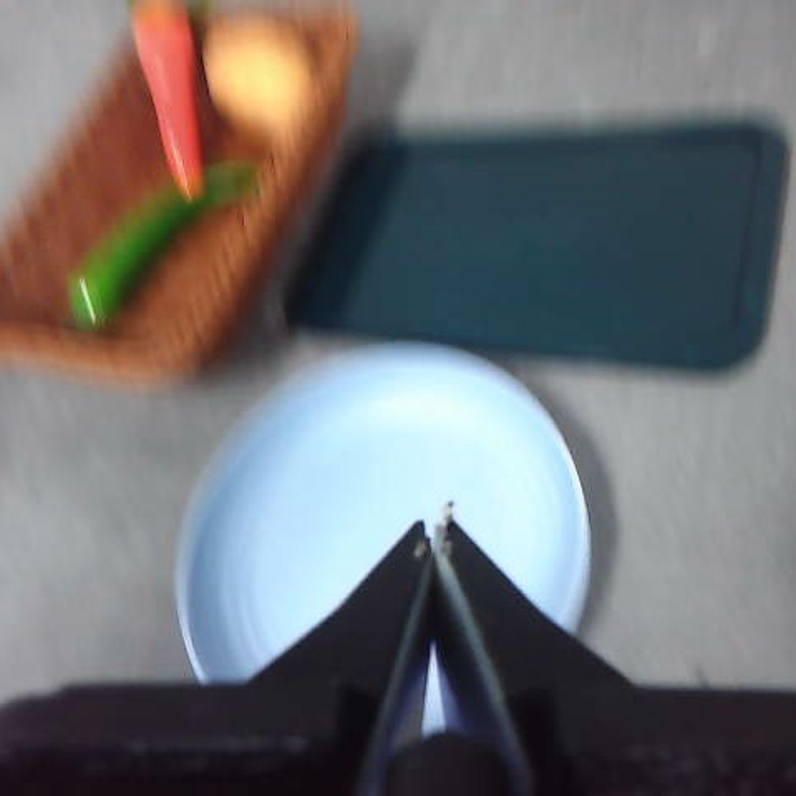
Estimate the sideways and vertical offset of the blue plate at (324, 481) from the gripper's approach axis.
Left by 0.059 metres and down by 0.115 metres

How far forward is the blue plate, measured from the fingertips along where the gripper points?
~0.250 metres

